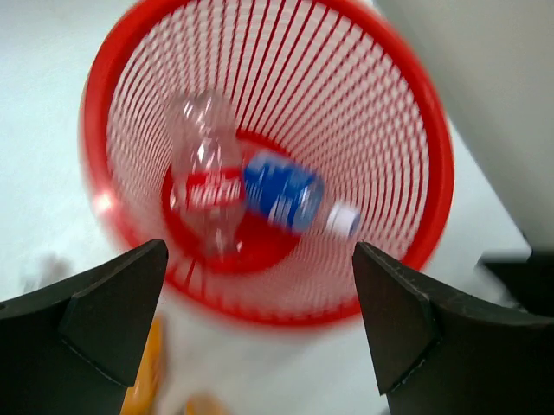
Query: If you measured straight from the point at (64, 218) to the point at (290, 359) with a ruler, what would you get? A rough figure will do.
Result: approx. 12 inches
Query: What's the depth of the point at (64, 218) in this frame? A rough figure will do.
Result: approx. 14 inches
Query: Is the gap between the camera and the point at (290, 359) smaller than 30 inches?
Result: yep
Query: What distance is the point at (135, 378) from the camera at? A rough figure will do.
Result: approx. 5 inches
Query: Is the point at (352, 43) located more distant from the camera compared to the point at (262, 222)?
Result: nope
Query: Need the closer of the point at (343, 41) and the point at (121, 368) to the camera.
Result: the point at (121, 368)
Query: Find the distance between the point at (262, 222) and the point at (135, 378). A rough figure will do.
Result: approx. 12 inches
